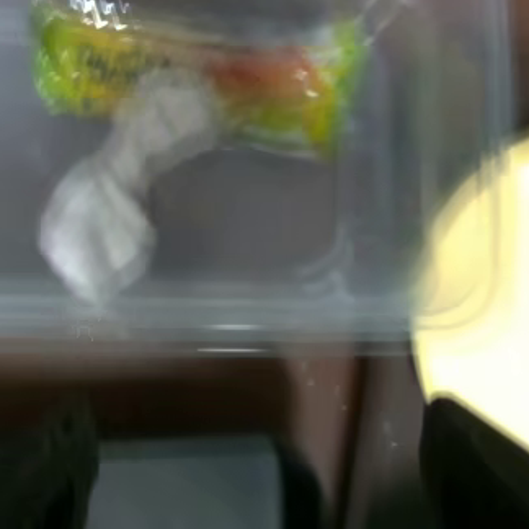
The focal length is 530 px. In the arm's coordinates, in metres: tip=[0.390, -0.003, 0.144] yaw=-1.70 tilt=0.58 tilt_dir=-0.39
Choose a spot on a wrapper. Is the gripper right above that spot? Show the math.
Wrapper: pixel (203, 72)
Going straight down, the gripper lands at: (195, 342)
Offset right in the image ~ 0.000 m
Offset up in the image ~ 0.119 m
Image right, in the arm's axes = (cos(yaw), sin(yaw)) = (cos(-1.70), sin(-1.70)) = (-0.129, -0.992)
Image up, in the arm's axes = (-sin(yaw), cos(yaw)) = (0.992, -0.129)
Move = offset right * image right + offset up * image up = 0.000 * (-0.129, -0.992) + 0.119 * (0.992, -0.129) = (0.118, -0.015) m
Goal = tip + move = (0.390, -0.003) + (0.118, -0.015) = (0.508, -0.018) m
Distance to move = sqrt(0.118**2 + (-0.015)**2) = 0.119 m
Lined up (within 0.02 m)? 0.119 >= 0.02, so no
